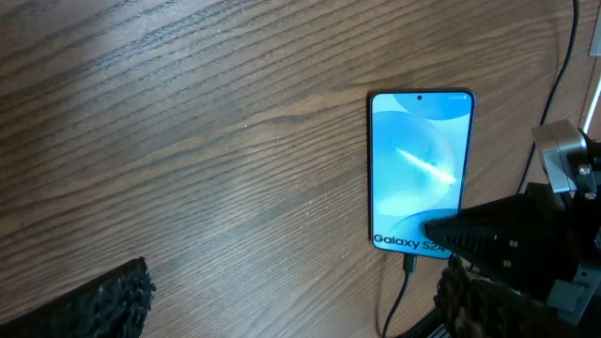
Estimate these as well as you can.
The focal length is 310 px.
1. Give me the depth of point column 404, row 274.
A: 25.4 cm
B: 12.3 cm
C: 36.6 cm
D: 17.6 cm
C
2. Point column 394, row 147 and point column 19, row 160: which of them is farther from the lens?
A: point column 394, row 147
B: point column 19, row 160
A
3. Is point column 303, row 214 less than 40 cm away from where the picture was taken?
A: No
B: Yes
B
4. Could you estimate how far point column 252, row 259 is from the camera?
A: 51.3 cm
B: 11.1 cm
C: 5.2 cm
D: 23.8 cm
D
5. I'd like to know the distance between point column 377, row 36 and point column 380, row 54. Report lengths in centimeters.
1.5 cm
